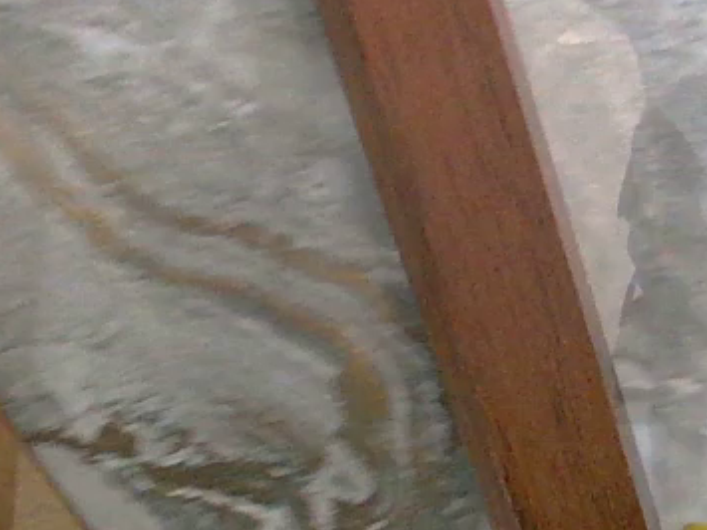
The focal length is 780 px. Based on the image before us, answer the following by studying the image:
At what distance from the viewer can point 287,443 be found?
0.100 m

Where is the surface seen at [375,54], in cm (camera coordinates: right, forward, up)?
(0.2, 8.6, 2.3)

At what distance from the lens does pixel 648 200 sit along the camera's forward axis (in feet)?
0.346

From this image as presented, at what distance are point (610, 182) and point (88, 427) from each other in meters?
0.074

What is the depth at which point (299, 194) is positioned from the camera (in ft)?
0.318

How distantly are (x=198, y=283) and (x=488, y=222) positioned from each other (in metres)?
0.036

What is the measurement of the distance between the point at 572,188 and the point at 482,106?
0.022 m

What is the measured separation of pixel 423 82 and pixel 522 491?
0.049 metres

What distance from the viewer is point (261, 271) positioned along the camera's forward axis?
9.7 centimetres

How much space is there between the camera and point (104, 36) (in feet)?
0.299

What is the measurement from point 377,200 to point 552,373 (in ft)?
0.098

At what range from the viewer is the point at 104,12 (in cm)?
9.1

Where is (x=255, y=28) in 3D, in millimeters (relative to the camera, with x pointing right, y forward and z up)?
(-12, 94, 28)

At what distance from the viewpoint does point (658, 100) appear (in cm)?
10.4

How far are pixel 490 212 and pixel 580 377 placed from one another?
0.88 inches

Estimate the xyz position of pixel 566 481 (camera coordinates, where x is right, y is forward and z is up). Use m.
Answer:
(0.025, 0.094, -0.026)

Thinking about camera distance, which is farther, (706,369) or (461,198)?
(706,369)

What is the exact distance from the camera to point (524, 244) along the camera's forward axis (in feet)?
0.296

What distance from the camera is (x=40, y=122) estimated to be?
9.1 cm
